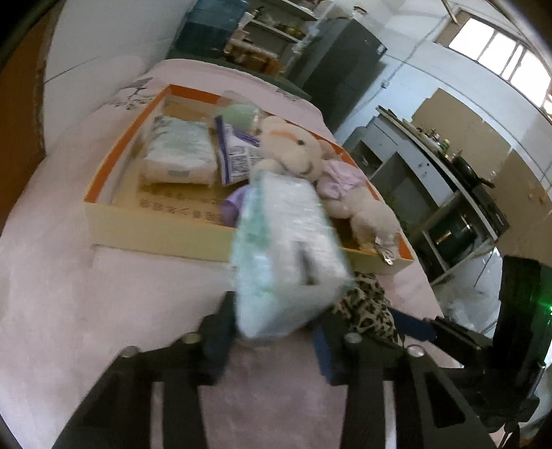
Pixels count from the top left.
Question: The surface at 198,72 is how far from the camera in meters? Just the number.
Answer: 0.427

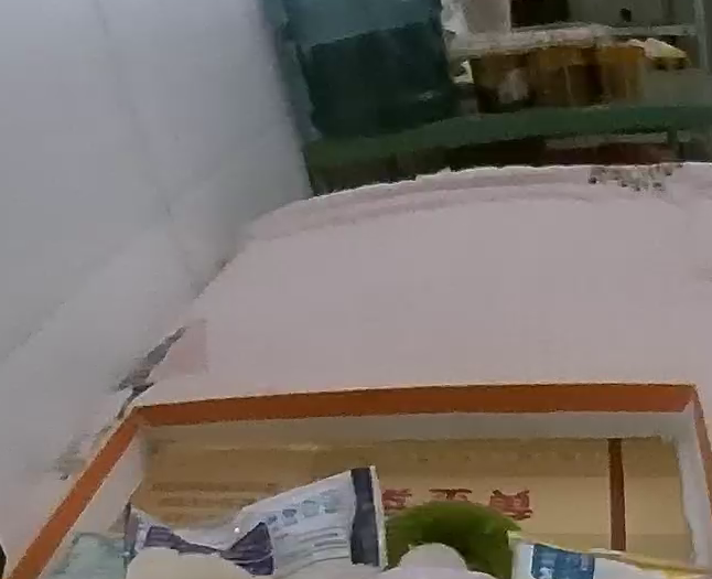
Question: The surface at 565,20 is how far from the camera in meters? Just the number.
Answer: 2.023

